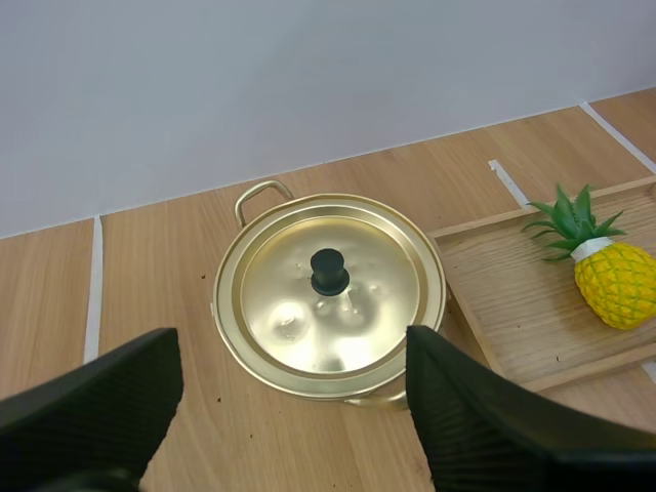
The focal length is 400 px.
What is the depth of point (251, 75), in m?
0.369
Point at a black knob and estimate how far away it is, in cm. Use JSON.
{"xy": [328, 271], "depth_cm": 27.3}
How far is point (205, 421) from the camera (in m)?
0.314
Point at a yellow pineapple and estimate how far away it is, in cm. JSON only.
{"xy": [610, 275], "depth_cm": 30.8}
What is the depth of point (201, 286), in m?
0.388
